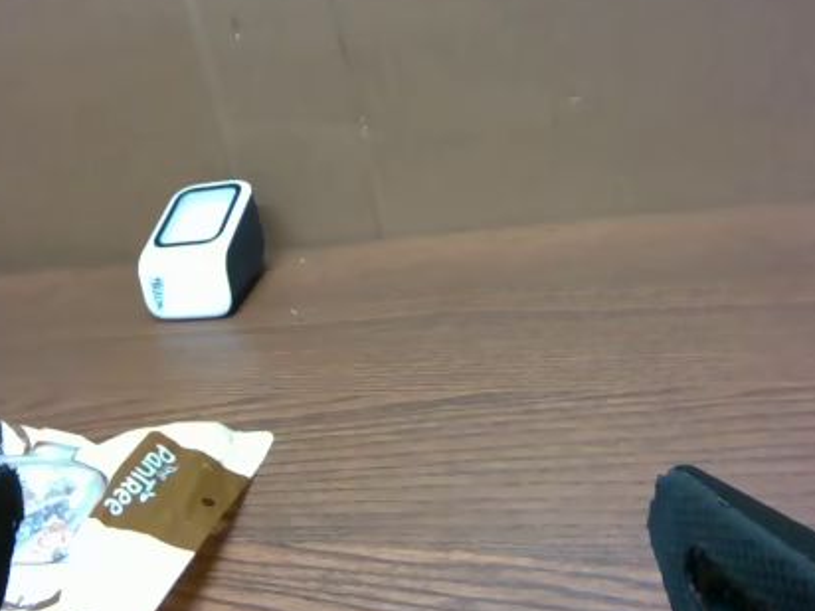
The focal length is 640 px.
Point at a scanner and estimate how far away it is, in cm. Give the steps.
Location: (202, 248)
Endpoints: (143, 250), (264, 250)
Apparent span = 264 − 143 = 121 px
Real span ≈ 11.1 cm
Depth = focal length × real span ÷ apparent span = 640 × 11.1 ÷ 121 = 58.7 cm
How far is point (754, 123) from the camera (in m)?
0.53
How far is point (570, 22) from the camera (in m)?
0.53
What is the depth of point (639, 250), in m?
0.52
